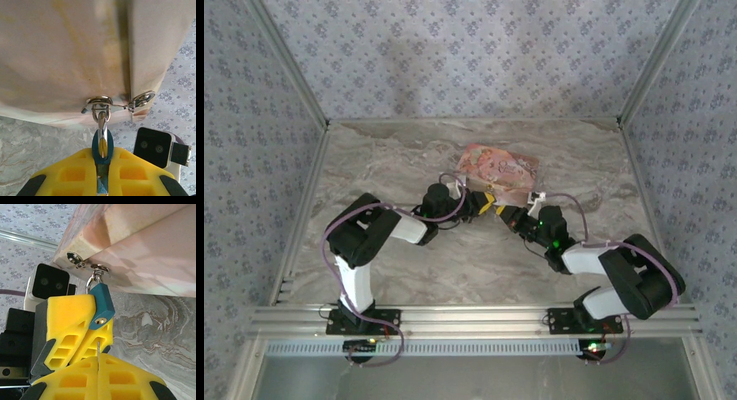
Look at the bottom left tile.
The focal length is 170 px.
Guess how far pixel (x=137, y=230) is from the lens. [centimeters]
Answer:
6 cm
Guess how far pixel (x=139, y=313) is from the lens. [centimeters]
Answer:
24 cm
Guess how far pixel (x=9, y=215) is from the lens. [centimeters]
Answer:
66 cm
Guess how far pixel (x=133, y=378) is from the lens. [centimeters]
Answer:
7 cm
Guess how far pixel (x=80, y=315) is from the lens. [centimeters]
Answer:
11 cm
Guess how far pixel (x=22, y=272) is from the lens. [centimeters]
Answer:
76 cm
